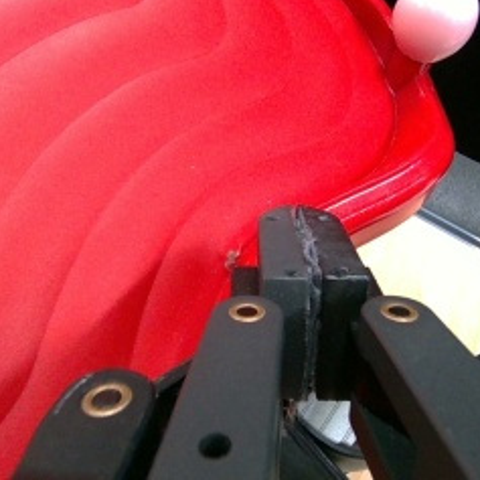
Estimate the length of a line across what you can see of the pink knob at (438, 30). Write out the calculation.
True span ≈ 2.8 cm
Opposite edges: (393, 30), (472, 30)
Apparent span = 472 - 393 = 79 px
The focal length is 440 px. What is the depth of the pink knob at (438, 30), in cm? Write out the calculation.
Depth = focal length * true span / apparent span = 440 * 2.8 / 79 = 15.6 cm
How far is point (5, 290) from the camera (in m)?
0.09
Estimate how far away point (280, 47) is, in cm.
15.5
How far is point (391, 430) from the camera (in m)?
0.07
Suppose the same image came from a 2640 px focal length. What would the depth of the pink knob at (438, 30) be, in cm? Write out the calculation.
Depth = focal length * true span / apparent span = 2640 * 2.8 / 79 = 93.6 cm
